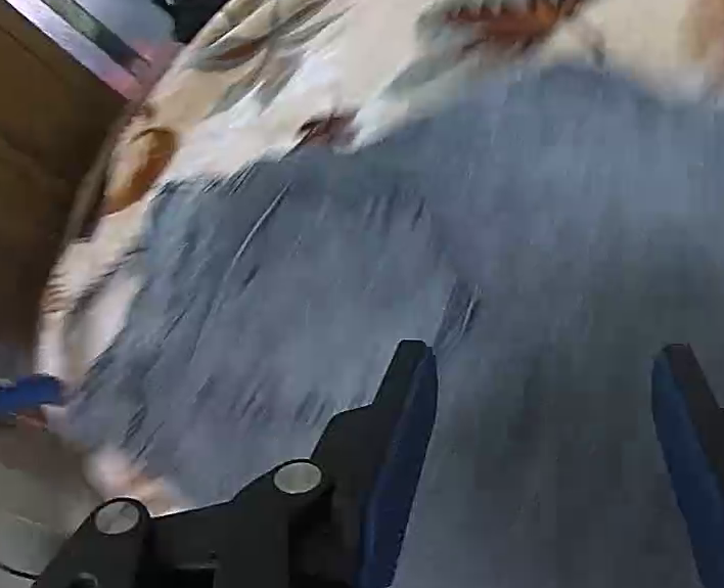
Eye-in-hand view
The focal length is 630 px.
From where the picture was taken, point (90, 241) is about 23 inches away.
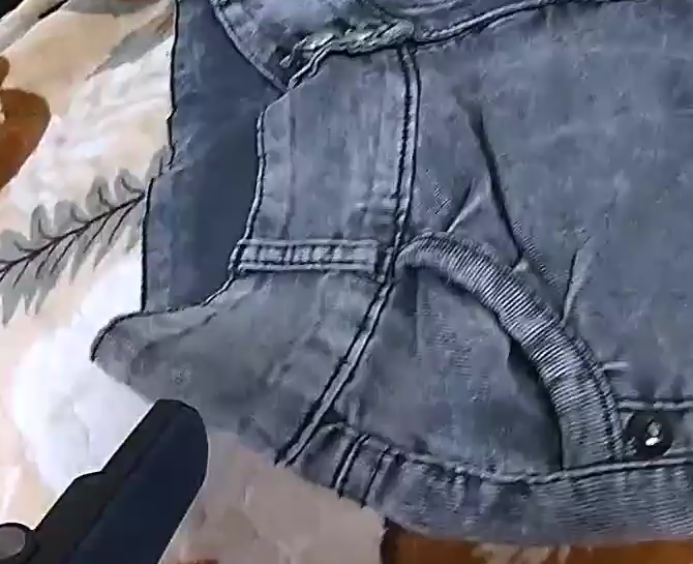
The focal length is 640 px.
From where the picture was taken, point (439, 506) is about 7 inches away.
